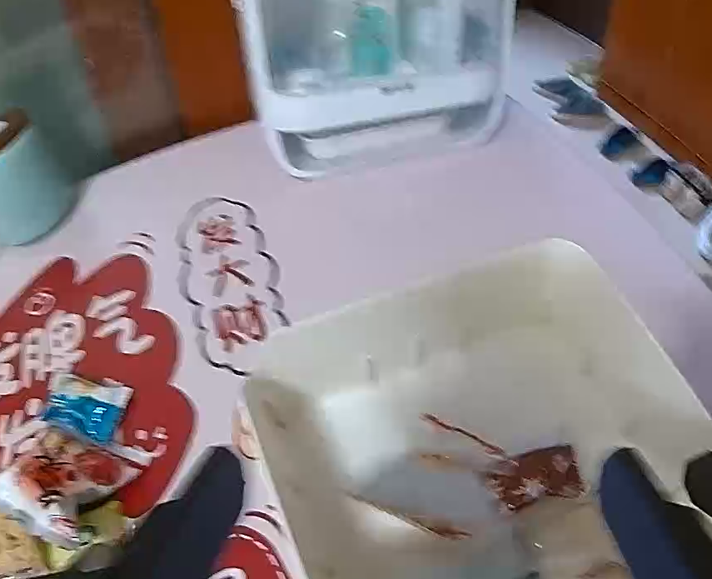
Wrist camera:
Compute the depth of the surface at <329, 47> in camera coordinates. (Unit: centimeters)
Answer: 44.6
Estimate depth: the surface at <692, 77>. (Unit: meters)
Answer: 1.469
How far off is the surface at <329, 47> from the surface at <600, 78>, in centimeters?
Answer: 197.9
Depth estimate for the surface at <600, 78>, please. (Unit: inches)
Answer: 76.4
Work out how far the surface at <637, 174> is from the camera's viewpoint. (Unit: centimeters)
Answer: 161.8
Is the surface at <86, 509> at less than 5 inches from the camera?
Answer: no
